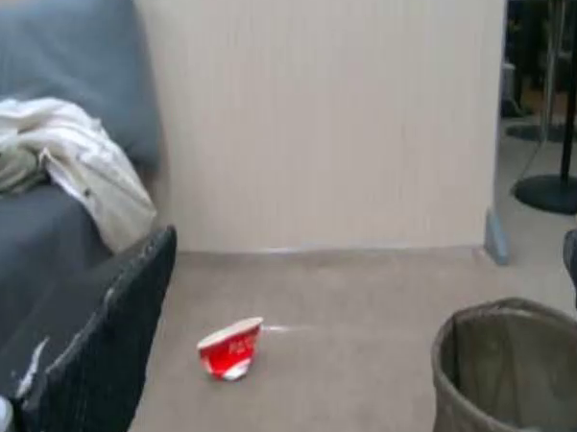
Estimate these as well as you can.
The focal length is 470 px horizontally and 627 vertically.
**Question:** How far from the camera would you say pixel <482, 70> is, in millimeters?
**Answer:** 1465 millimeters

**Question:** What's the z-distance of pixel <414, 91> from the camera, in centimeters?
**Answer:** 148.8 centimeters

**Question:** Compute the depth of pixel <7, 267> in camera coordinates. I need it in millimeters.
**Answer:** 907 millimeters

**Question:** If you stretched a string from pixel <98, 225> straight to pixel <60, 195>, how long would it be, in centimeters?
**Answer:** 9.8 centimeters

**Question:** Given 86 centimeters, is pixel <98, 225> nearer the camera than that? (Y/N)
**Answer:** N

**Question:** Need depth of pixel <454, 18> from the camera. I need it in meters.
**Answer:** 1.438 meters

